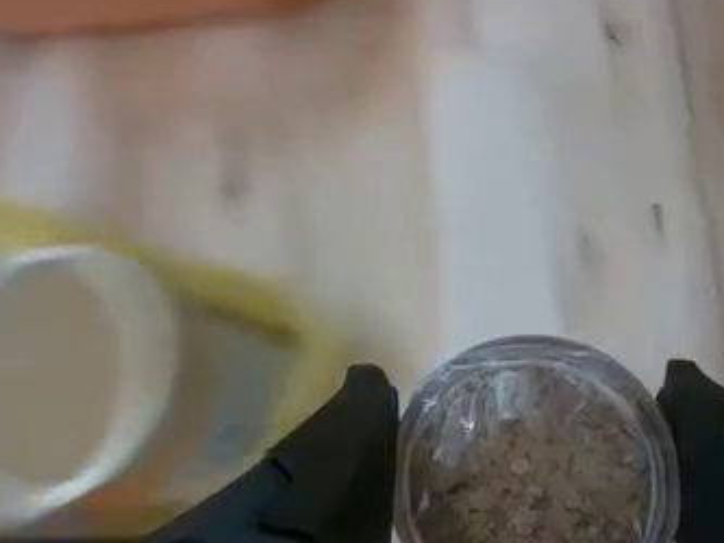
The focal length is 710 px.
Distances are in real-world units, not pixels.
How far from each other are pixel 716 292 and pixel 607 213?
46 mm

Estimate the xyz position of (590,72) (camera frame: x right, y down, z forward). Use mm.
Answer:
(85, -75, 255)

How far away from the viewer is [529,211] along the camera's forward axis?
250 mm

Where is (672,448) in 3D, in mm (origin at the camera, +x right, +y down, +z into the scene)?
(41, 23, 88)

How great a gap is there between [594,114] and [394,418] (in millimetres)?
197

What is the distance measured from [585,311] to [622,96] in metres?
0.08

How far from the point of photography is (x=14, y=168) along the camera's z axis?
319mm

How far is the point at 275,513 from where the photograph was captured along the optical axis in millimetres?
63

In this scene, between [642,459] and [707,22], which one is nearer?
[642,459]

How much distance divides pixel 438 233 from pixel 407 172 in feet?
0.09

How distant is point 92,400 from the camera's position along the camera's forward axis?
152 mm

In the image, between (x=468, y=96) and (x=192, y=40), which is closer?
(x=468, y=96)

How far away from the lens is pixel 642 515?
89mm

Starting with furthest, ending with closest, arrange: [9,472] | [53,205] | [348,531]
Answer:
[53,205] → [9,472] → [348,531]

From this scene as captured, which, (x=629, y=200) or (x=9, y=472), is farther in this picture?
(x=629, y=200)

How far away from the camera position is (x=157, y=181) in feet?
0.97

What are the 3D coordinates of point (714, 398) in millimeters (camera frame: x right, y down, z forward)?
(45, 16, 85)

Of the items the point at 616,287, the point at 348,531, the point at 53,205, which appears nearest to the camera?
the point at 348,531

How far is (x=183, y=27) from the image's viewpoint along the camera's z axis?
31.4cm

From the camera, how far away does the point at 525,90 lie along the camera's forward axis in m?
0.26

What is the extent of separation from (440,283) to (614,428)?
6.48 inches

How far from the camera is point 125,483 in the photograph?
0.526 ft

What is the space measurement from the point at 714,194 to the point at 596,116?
0.167ft
